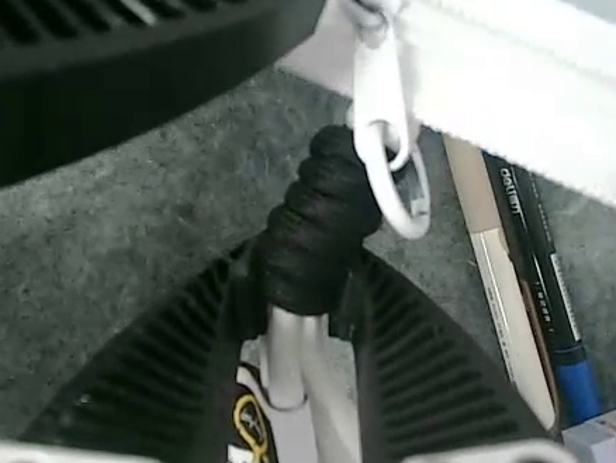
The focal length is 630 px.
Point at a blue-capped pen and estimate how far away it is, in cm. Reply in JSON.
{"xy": [523, 221], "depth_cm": 20.4}
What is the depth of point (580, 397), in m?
0.20
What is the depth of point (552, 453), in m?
0.08
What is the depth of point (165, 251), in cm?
20.4
